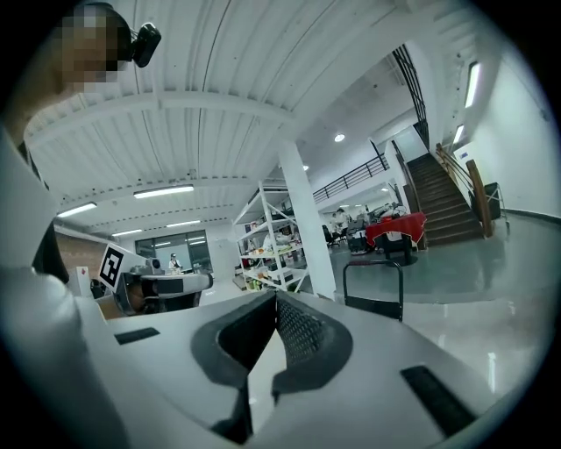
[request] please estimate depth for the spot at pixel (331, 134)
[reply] Roughly 208.6 in
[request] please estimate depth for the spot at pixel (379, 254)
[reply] Roughly 101.9 in
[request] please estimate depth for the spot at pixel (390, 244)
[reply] Roughly 92.8 in
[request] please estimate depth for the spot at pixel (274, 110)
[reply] Roughly 54.4 in
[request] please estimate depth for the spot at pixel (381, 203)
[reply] Roughly 246.7 in
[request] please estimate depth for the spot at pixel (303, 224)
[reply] Roughly 69.2 in
